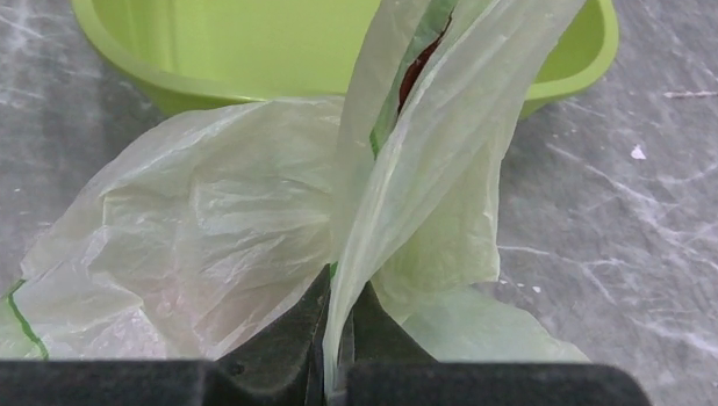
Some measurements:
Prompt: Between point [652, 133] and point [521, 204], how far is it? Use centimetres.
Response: 12.8 cm

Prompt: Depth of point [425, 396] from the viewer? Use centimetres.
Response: 3.2 cm

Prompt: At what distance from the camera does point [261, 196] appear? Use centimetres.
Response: 14.2 cm

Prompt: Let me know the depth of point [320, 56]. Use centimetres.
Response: 32.7 cm

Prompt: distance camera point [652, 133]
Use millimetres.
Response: 356 mm

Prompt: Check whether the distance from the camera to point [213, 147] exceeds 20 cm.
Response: No

